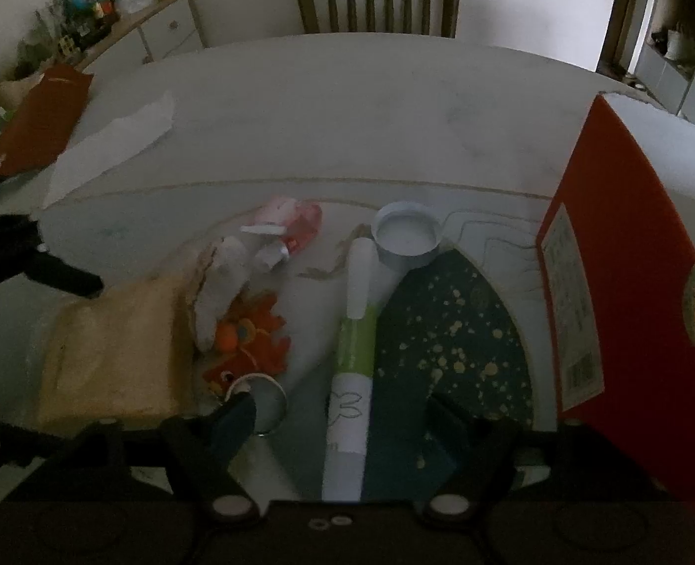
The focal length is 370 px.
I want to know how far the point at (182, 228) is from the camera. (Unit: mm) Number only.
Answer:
235
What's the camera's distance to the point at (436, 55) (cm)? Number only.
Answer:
35.0
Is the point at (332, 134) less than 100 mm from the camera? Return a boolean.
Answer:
False
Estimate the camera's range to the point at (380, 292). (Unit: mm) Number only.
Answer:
196
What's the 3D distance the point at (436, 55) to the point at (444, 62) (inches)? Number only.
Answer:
0.8
